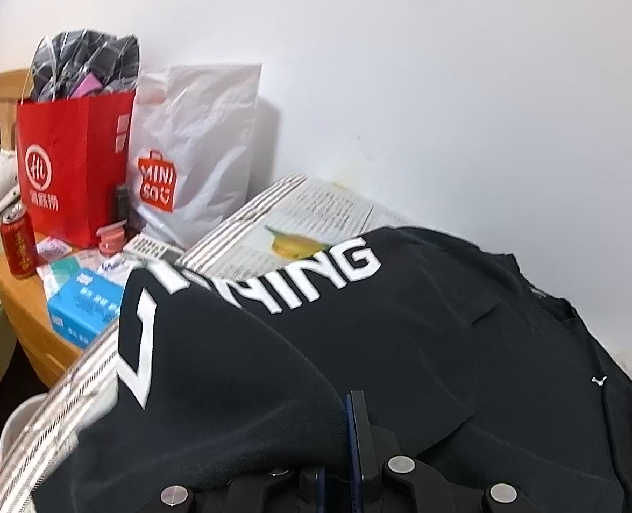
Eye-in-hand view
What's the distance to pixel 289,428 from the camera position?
I'd say 81 millimetres.
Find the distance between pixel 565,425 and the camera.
It's 267 millimetres away.
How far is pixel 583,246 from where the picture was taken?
It's 453 millimetres away.
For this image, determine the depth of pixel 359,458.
I'd estimate 71 millimetres.
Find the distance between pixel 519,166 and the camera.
Approximately 449 millimetres.
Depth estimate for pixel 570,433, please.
Maybe 259 millimetres.
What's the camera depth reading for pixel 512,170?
About 456 millimetres.
